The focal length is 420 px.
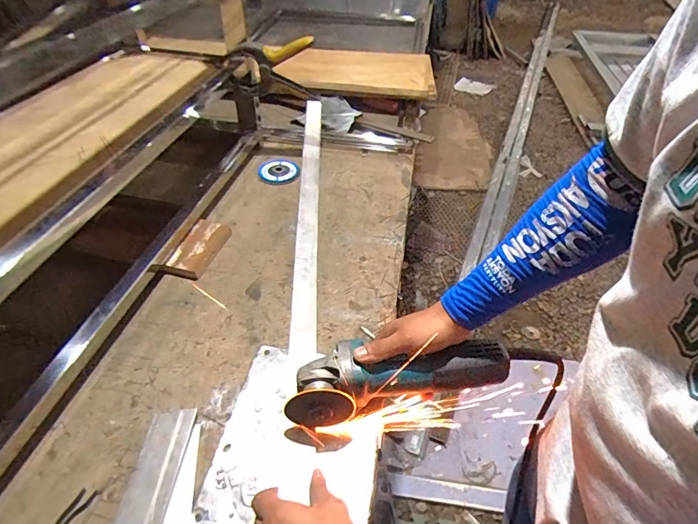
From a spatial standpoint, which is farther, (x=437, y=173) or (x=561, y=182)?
(x=437, y=173)

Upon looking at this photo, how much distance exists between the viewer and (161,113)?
64.8 cm

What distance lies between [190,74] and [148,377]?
0.539 meters

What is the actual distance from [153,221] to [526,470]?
760 millimetres

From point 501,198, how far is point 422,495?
1.497 metres

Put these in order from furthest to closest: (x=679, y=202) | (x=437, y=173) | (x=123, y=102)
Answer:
1. (x=437, y=173)
2. (x=123, y=102)
3. (x=679, y=202)

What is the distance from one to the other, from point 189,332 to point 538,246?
489 mm

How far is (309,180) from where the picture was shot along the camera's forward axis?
0.896 m

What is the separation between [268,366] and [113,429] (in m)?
0.201

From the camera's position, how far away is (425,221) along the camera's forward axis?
2.090 metres

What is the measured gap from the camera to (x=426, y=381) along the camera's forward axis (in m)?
0.511

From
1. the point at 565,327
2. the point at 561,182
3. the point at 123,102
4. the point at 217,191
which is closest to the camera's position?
the point at 561,182

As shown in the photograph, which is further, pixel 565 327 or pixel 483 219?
pixel 483 219

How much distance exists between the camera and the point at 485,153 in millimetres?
2659

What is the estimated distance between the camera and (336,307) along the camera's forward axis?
26.42 inches

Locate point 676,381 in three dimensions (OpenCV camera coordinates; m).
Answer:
(0.189, 0.069, 0.239)

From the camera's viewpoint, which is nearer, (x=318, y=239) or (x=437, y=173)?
(x=318, y=239)

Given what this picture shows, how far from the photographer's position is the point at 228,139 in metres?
0.956

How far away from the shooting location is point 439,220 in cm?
211.3

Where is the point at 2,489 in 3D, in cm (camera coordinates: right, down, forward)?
(-38.3, 25.2, 46.0)

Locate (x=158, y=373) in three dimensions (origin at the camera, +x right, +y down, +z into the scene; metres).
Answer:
(-0.262, 0.153, 0.574)

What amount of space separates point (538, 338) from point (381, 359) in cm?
131.0

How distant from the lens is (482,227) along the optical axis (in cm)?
201.7
